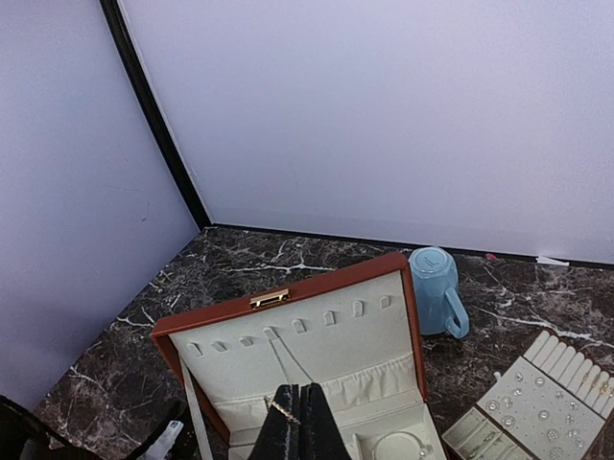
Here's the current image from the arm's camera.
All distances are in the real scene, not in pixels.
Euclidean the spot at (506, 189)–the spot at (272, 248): 48 centimeters.
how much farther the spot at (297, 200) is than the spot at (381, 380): 40 centimeters.
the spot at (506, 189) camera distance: 46 centimeters.
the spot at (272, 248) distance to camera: 71 centimeters.
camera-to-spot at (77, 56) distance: 55 centimeters.
